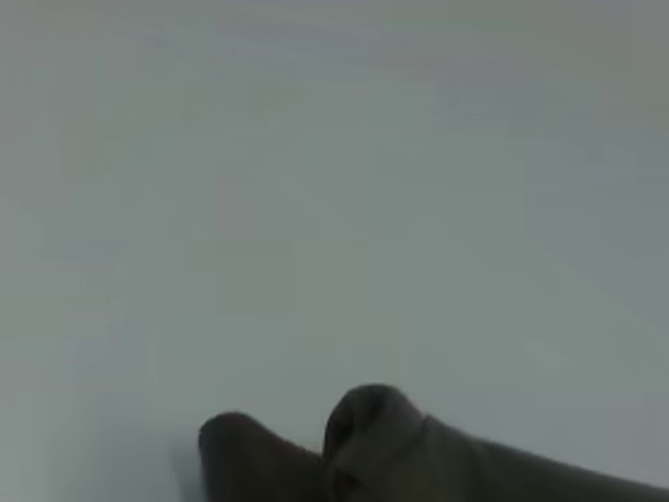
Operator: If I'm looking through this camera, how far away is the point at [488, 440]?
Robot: ~32.5 centimeters
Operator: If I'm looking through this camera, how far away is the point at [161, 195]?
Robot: ~36.0 centimeters
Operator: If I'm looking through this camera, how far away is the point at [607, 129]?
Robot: ~49.2 centimeters
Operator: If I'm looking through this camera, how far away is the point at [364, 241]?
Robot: ~38.1 centimeters
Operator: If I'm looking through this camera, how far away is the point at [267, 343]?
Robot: ~33.2 centimeters
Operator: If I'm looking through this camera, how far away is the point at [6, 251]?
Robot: ~31.9 centimeters
